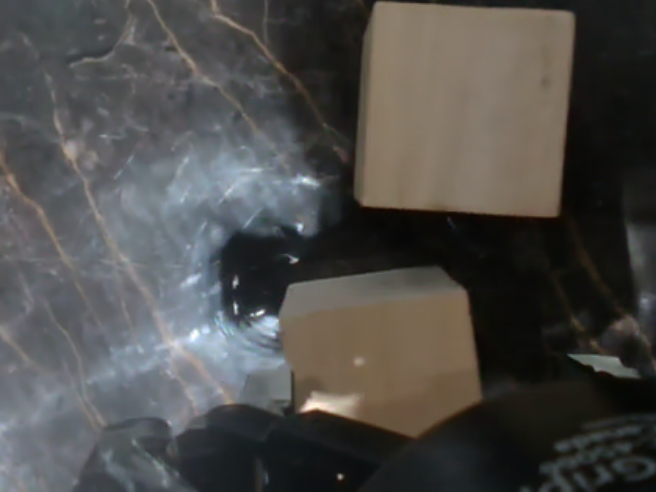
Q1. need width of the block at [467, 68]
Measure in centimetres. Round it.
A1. 6

